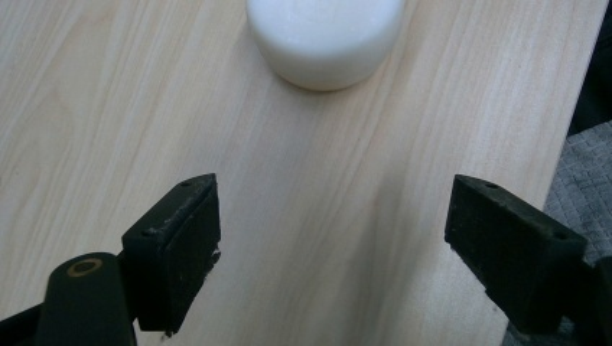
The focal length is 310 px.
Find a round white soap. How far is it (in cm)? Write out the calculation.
Pixel: (324, 39)
Opposite edges: (257, 45), (391, 45)
Apparent span = 391 - 257 = 134 px
Real span ≈ 5.4 cm
Distance from the camera = focal length · real span / apparent span = 310 · 5.4 / 134 = 12.5 cm
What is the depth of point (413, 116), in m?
0.144
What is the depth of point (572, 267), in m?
0.064
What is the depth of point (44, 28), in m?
0.180
